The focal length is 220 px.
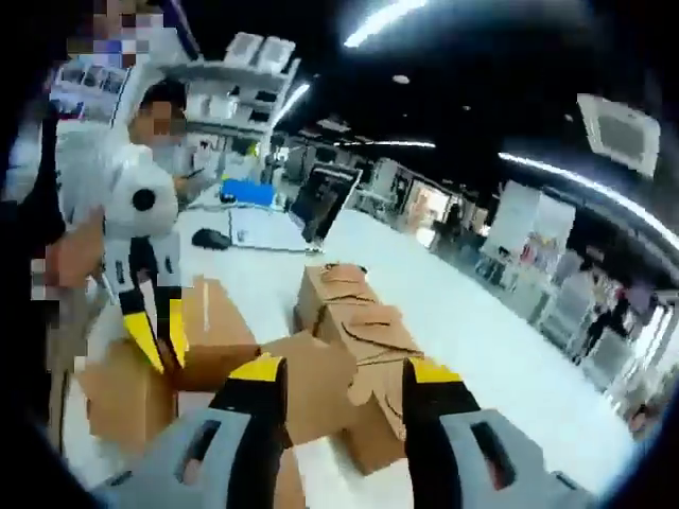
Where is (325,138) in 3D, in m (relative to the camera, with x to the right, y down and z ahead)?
(-0.482, -2.901, 4.950)

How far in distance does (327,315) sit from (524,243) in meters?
4.032

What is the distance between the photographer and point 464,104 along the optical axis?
90.56 inches

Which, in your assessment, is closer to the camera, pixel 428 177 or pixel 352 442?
pixel 352 442

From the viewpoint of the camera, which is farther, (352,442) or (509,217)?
(509,217)

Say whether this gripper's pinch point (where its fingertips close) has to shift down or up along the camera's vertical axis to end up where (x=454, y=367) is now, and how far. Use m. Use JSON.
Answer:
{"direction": "down", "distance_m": 0.150}

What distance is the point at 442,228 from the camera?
4.960 metres

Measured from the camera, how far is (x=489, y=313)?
0.626 meters

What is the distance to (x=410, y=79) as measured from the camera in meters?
2.269

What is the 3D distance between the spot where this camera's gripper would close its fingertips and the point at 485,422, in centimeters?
8.9

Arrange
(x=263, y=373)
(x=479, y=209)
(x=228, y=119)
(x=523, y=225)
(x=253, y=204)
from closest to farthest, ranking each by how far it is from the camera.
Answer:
(x=263, y=373)
(x=253, y=204)
(x=228, y=119)
(x=523, y=225)
(x=479, y=209)

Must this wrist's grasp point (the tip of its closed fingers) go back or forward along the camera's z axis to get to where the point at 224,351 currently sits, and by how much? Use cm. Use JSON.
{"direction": "forward", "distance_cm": 2.6}

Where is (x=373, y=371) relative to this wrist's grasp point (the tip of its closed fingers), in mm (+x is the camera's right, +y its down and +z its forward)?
(15, 50, 56)

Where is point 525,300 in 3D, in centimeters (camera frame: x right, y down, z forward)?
(234.9, 57.9, 215.7)

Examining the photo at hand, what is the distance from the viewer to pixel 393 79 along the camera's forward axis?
241.7 centimetres

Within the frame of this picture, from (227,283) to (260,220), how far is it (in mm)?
406

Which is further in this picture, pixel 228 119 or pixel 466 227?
pixel 466 227

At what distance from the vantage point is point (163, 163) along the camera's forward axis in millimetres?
1410

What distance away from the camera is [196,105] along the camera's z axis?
4.481ft

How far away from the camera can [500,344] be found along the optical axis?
45.5 centimetres

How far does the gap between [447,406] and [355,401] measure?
13.1cm

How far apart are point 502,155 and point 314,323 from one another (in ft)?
15.006

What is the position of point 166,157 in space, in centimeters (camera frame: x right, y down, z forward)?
(-163.2, -90.2, 139.9)

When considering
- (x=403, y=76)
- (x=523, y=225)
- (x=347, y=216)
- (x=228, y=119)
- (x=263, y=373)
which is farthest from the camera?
(x=523, y=225)

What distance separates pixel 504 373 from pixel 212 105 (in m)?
2.614

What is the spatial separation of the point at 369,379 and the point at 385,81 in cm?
366.8

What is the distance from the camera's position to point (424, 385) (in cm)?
7.9
